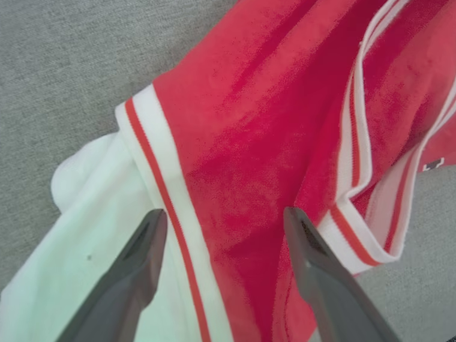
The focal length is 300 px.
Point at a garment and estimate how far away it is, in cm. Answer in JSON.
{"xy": [374, 68], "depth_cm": 14.5}
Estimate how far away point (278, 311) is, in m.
0.162
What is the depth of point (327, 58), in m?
0.146
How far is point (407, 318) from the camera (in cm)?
19.4
